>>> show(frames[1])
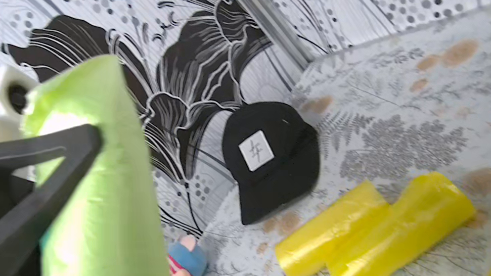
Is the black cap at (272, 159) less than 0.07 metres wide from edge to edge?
no
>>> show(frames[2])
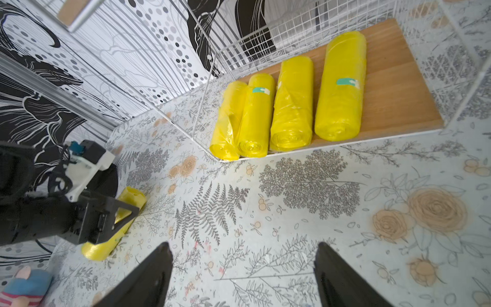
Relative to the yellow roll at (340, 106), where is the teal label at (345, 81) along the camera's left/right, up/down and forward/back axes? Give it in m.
right 0.010 metres, up 0.029 metres and forward 0.007 metres
